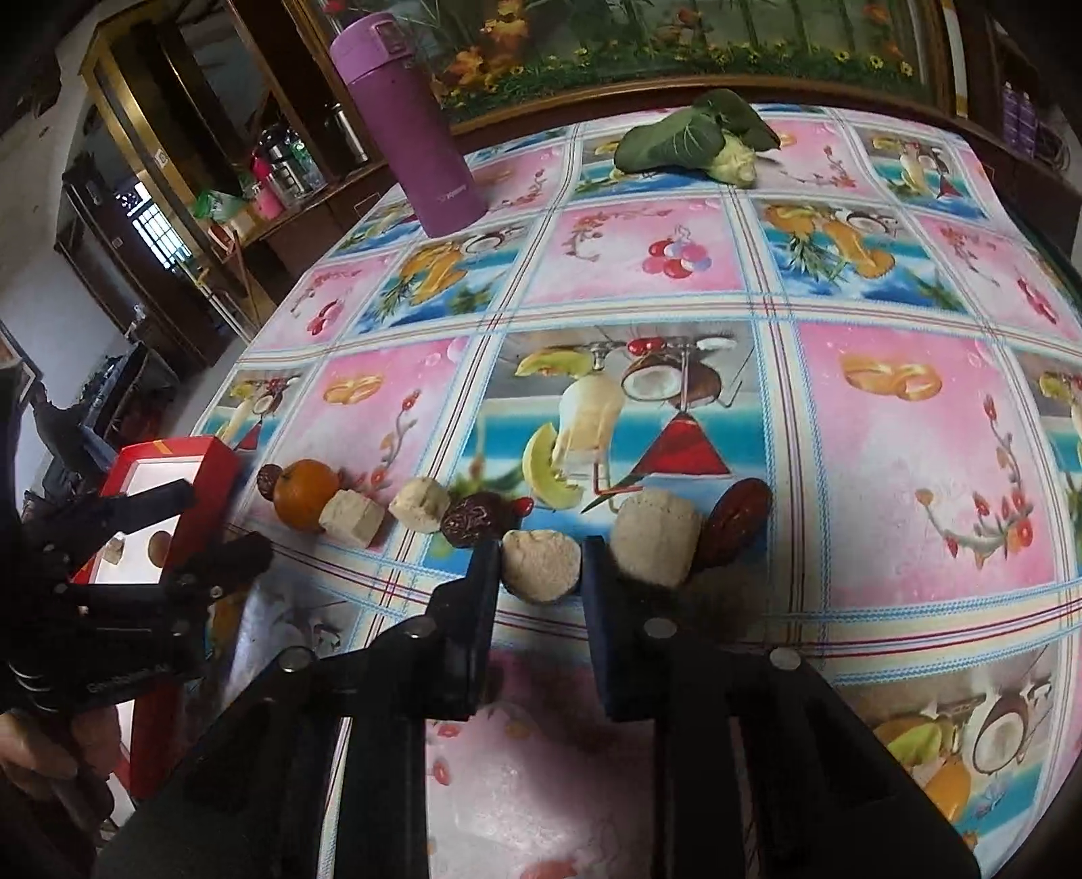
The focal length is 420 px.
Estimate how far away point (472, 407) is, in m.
0.20
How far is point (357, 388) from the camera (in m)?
0.24
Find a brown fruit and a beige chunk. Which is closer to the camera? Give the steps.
Brown fruit: pixel (306, 483), depth ≈ 16.8 cm
Beige chunk: pixel (655, 529), depth ≈ 11.1 cm
Comparison: 11.1 < 16.8
Closer: beige chunk
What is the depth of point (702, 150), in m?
0.24
